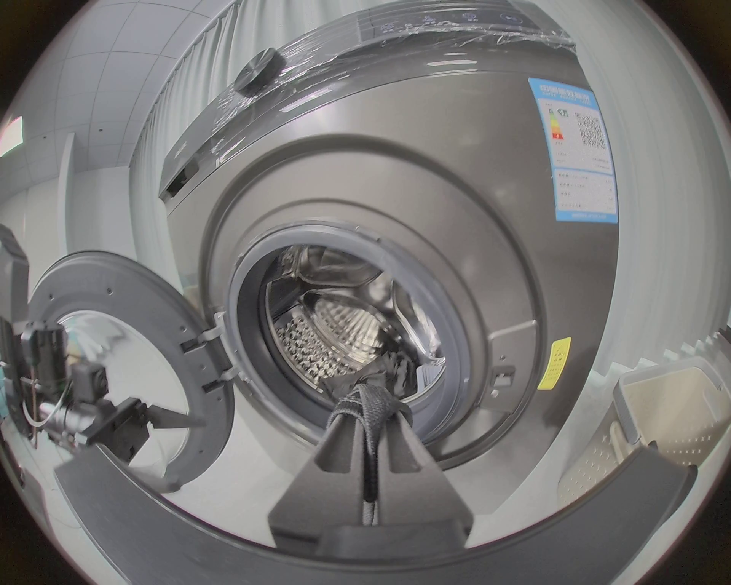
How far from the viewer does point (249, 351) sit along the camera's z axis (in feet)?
0.920

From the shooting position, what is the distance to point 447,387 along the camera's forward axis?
173 mm

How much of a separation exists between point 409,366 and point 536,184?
0.448 m

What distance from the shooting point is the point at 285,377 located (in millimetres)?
334

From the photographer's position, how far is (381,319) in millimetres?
496

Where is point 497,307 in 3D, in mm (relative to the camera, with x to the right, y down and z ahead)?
(104, 13, 140)

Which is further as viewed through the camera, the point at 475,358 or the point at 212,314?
the point at 212,314

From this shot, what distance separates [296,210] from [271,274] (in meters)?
0.132

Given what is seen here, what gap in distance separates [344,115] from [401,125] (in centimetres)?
4.7

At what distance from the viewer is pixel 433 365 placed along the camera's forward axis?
48.4cm

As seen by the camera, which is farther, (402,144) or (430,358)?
(430,358)

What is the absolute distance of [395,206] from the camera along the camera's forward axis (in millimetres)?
144

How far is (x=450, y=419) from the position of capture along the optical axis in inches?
7.18

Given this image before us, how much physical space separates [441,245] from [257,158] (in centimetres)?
18.9

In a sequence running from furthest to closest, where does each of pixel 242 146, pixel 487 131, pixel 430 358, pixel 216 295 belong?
pixel 430 358 > pixel 216 295 > pixel 242 146 > pixel 487 131

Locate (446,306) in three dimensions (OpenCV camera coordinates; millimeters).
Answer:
(63, 11, 149)

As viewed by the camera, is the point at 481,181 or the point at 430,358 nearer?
the point at 481,181

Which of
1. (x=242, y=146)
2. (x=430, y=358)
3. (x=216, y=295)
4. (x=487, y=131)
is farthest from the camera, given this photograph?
(x=430, y=358)

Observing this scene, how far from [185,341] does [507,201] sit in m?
0.407

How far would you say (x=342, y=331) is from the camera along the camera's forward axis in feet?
1.867

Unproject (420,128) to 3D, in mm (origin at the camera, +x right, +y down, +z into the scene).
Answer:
(38, -113, 111)

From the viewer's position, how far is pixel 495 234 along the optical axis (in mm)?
123
